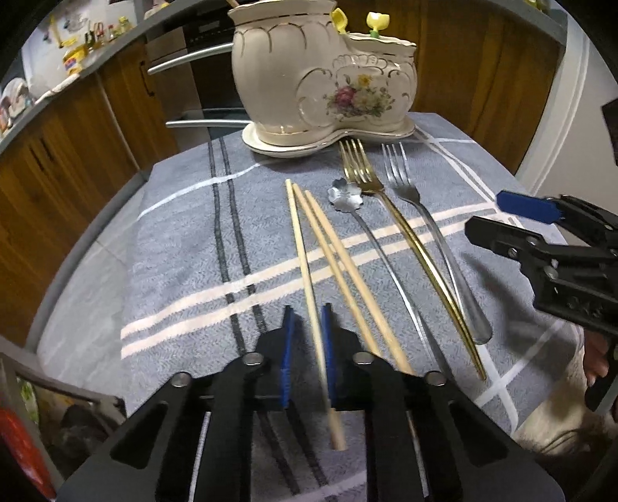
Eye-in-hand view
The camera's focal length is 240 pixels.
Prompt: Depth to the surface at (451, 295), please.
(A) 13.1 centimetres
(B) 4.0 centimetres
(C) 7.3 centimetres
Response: A

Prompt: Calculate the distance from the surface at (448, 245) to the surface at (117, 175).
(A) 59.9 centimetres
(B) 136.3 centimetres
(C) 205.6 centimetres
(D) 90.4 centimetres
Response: B

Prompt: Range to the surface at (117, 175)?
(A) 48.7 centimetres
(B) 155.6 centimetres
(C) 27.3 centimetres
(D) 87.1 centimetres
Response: D

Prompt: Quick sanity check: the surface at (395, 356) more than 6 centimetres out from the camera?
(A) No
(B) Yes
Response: B

